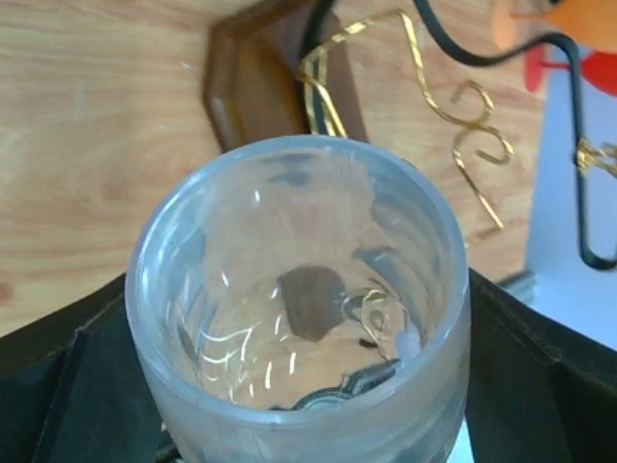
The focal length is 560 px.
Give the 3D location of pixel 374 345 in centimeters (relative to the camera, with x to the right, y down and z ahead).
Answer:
(2.0, 3.3, 16.7)

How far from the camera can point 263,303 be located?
161 mm

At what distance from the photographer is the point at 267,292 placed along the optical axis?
0.525ft

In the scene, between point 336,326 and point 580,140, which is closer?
point 336,326

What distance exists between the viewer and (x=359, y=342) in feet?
0.555

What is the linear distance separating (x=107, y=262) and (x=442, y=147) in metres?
0.393

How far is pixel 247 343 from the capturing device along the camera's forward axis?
0.163m

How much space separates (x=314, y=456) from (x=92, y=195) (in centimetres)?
24.3

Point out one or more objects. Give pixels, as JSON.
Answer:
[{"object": "wine glass", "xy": [299, 279]}]

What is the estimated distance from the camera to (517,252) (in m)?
0.844

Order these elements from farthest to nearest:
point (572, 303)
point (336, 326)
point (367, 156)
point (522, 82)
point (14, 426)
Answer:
point (572, 303) → point (522, 82) → point (336, 326) → point (367, 156) → point (14, 426)

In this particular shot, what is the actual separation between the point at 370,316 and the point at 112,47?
0.714 ft

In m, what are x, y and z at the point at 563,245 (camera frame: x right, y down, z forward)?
(0.402, 0.021, 0.872)

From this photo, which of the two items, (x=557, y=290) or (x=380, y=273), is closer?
(x=380, y=273)

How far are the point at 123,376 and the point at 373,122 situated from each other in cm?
42.1

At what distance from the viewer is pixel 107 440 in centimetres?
9.0

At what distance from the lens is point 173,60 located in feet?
1.066

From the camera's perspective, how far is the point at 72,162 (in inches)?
11.50
